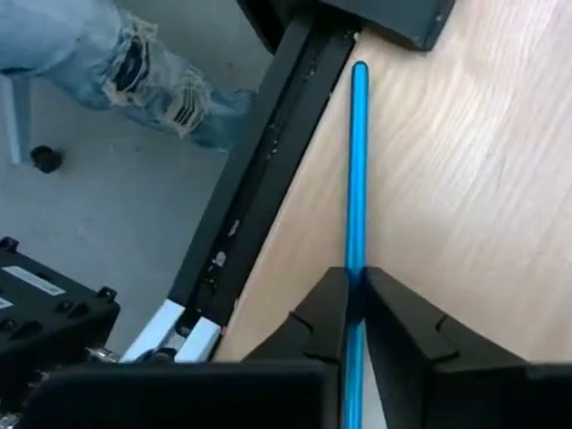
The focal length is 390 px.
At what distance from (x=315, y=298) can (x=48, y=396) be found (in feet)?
0.178

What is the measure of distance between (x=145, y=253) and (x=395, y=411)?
2.807 feet

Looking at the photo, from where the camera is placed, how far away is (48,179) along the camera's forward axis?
2.819 ft

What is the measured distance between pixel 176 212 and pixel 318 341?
82.6 centimetres

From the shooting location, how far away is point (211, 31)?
808 mm

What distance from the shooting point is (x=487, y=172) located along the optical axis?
3.95 inches

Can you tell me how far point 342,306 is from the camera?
0.078 metres

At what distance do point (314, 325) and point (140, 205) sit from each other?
847 mm

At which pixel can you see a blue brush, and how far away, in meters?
(354, 168), 0.103 meters

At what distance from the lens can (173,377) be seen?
3.5cm

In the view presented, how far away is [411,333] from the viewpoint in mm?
65

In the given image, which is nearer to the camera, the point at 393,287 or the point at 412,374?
the point at 412,374

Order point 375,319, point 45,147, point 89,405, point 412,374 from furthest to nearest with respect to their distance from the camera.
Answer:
1. point 45,147
2. point 375,319
3. point 412,374
4. point 89,405

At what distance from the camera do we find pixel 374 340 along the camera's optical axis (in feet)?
0.290

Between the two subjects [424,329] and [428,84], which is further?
[428,84]

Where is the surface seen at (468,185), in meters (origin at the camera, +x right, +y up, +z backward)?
(0.050, 0.008, -0.101)

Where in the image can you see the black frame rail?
(269, 156)

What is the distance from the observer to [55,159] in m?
0.851

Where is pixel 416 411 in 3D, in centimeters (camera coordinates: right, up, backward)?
(2.2, -3.3, -6.2)
